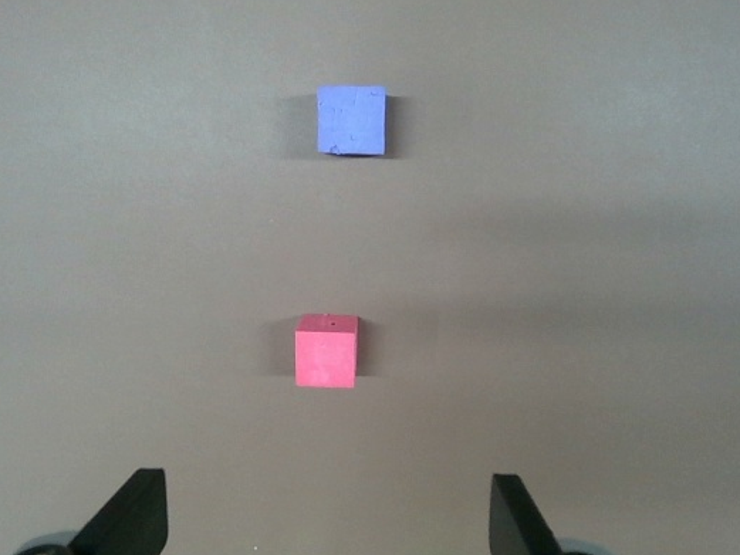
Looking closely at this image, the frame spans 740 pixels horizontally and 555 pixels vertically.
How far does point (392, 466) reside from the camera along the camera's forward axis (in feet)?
2.095

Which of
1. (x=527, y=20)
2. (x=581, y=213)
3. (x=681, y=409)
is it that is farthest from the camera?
(x=681, y=409)

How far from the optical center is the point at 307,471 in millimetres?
642

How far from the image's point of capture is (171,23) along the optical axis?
0.542 m

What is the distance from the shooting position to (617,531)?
2.142ft

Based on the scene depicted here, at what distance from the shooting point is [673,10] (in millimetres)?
534

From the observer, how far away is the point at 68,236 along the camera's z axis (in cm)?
58.7

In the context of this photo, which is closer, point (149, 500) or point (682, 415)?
point (149, 500)

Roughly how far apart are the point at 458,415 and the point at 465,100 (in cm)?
34.1

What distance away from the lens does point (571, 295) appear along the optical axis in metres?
0.594

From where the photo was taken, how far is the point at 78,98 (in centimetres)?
55.8

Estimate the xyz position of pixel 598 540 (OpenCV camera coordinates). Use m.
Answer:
(0.278, 0.319, 0.656)

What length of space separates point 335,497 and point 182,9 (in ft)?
1.819

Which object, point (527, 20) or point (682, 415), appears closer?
point (527, 20)

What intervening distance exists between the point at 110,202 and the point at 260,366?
23.8cm

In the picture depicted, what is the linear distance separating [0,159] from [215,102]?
23.6 cm

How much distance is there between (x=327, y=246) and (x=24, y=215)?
0.326 m

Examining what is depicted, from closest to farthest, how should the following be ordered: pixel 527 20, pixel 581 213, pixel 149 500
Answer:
pixel 149 500
pixel 527 20
pixel 581 213

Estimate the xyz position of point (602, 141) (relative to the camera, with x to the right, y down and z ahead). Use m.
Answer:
(0.235, -0.137, 0.560)

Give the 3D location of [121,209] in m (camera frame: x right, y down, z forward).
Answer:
(-0.263, -0.072, 0.581)

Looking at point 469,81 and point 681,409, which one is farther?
point 681,409

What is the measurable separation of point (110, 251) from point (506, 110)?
44.1cm

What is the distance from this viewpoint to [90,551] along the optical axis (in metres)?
0.112
